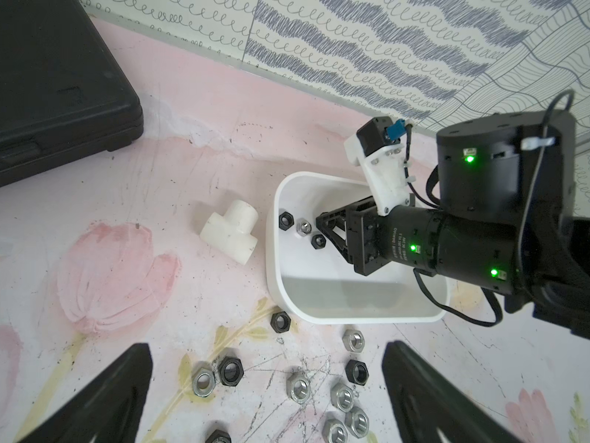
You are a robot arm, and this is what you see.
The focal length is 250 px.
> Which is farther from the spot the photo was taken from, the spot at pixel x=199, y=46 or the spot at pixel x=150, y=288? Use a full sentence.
Of the spot at pixel x=199, y=46 and the spot at pixel x=150, y=288, the more distant from the viewpoint is the spot at pixel x=199, y=46.
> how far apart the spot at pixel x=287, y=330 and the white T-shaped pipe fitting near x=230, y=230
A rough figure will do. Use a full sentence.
Measured in 3D, the distance from the spot at pixel x=287, y=330 to the white T-shaped pipe fitting near x=230, y=230 is 128 mm.
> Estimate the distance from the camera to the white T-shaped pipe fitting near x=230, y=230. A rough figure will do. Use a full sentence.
The camera is separated from the white T-shaped pipe fitting near x=230, y=230 by 280 mm.
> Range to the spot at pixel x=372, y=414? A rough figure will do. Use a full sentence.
The picture puts the spot at pixel x=372, y=414 at a depth of 315 mm.
